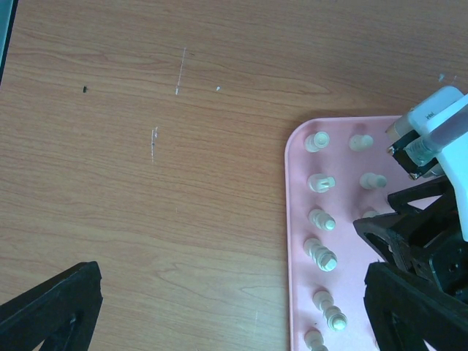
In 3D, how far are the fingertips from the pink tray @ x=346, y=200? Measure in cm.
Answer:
20.6
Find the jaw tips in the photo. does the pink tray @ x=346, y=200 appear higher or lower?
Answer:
higher
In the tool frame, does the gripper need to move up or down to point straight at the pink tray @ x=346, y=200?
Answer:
down
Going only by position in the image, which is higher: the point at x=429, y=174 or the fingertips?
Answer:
the point at x=429, y=174
